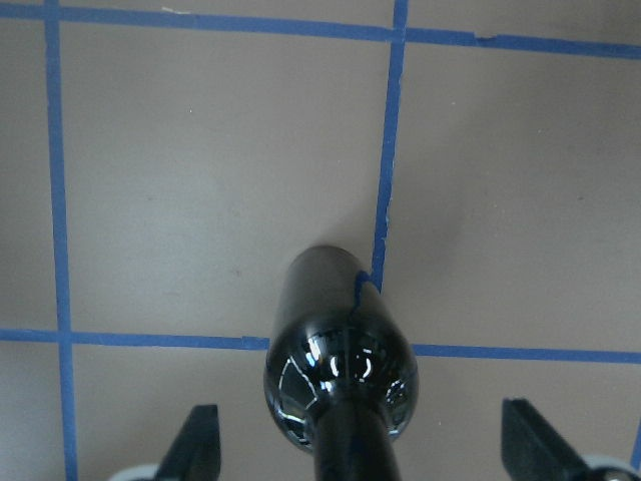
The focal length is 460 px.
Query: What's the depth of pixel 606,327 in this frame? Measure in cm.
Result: 38 cm
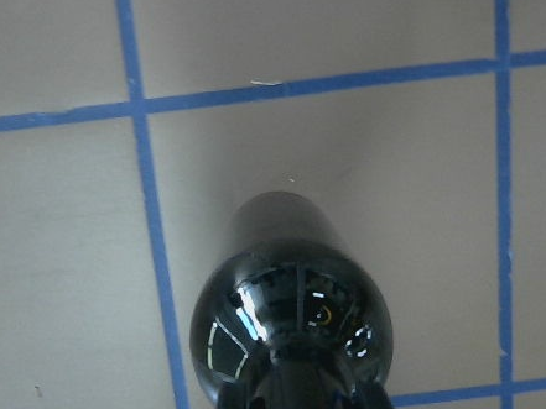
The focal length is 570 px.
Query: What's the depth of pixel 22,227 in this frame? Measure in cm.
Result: 39 cm
